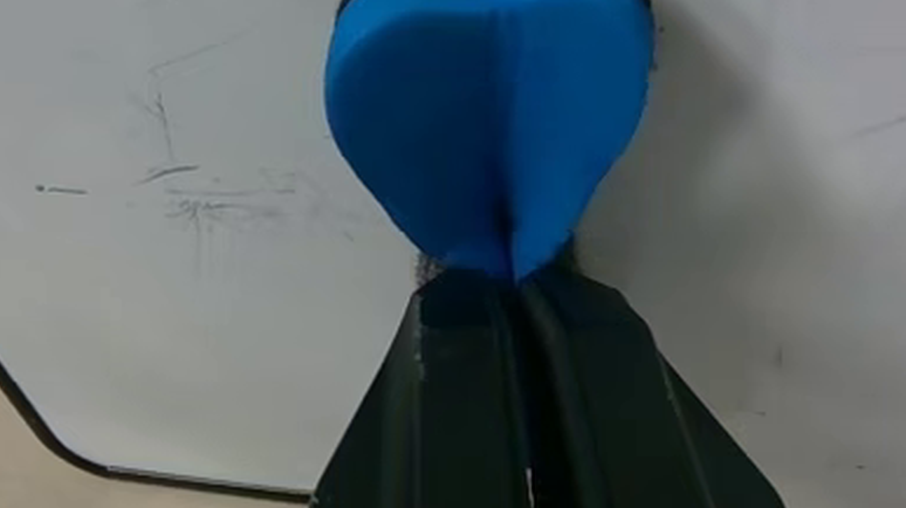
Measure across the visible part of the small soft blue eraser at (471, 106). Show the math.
True span ≈ 2.7 cm
Opposite edges: (323, 91), (637, 123)
Apparent span = √((637 − 323)² + (123 − 91)²) = 316 px
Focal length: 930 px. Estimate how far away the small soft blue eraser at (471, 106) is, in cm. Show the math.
Distance = focal length × true span ÷ apparent span = 930 × 2.7 ÷ 316 = 7.9 cm
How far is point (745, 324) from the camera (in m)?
0.112
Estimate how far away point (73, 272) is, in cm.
13.6
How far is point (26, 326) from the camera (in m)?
0.151
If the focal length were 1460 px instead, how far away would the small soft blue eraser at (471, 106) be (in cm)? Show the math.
Distance = focal length × true span ÷ apparent span = 1460 × 2.7 ÷ 316 = 12.5 cm
